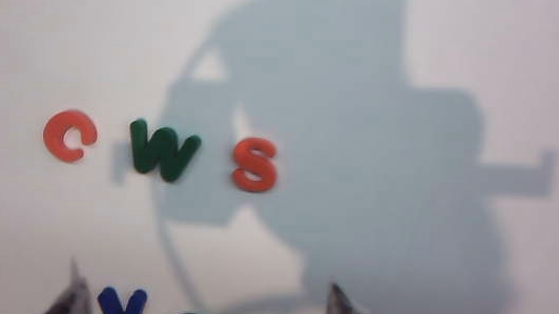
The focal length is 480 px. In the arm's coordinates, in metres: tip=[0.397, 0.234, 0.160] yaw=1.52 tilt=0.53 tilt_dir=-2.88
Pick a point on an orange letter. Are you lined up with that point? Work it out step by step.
Orange letter: pixel (250, 162)
Where the gripper would land: (281, 176)
Error right in the picture ≈ -0.013 m
Error up in the picture ≈ 0.006 m
Picture right, in the arm's axes = (cos(yaw), sin(yaw)) = (cos(1.52), sin(1.52)) = (0.051, 0.999)
Picture up, in the arm's axes = (-sin(yaw), cos(yaw)) = (-0.999, 0.051)
Move = error right × picture right + error up × picture up = -0.013 × (0.051, 0.999) + 0.006 × (-0.999, 0.051) = (-0.007, -0.013) m
Goal = tip + move = (0.397, 0.234) + (-0.007, -0.013) = (0.390, 0.221) m
Length of the move = √((-0.007)² + (-0.013)²) = 0.015 m
Lined up (within 0.02 m)? 0.015 < 0.02, so yes
